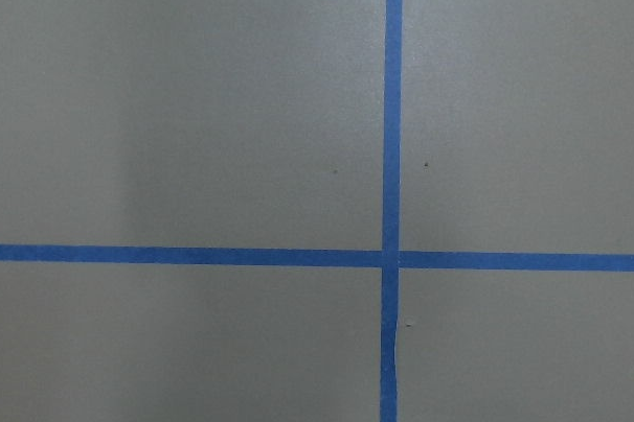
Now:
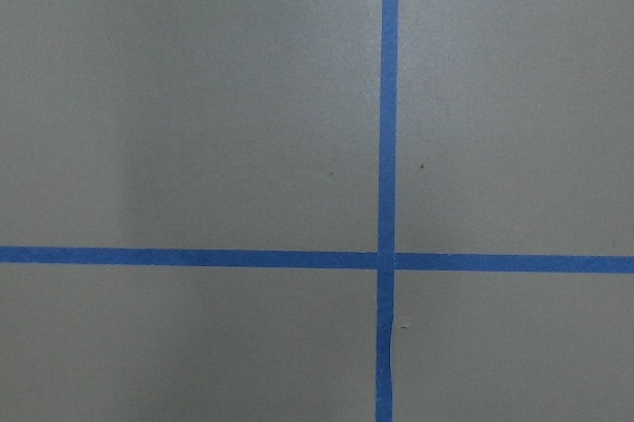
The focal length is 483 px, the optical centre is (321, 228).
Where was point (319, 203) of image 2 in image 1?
[323, 201]
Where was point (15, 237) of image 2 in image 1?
[19, 236]
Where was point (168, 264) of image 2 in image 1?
[173, 263]
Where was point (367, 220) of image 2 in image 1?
[371, 219]
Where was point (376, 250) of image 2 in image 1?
[380, 248]
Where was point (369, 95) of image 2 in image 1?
[373, 93]
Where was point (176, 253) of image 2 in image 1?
[180, 251]
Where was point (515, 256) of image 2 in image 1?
[519, 254]
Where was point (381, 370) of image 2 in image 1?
[385, 368]
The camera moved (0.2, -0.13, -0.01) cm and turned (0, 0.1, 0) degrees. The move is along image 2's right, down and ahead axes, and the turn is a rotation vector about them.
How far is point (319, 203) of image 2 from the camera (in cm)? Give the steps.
Match in image 1: (323, 201)
Lens distortion: small
Corrected for the turn = (323, 201) rotated by (0, -0.1, 0) degrees = (322, 201)
Shift in x = 322 − 319 = 3 px, too small to triangulate
Depth ≈ 29.0 cm
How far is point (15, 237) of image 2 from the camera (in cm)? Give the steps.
Match in image 1: (19, 236)
Lens distortion: small
Corrected for the turn = (19, 236) rotated by (0, -0.1, 0) degrees = (18, 236)
Shift in x = 18 − 15 = 3 px, too small to triangulate
Depth ≈ 29.1 cm
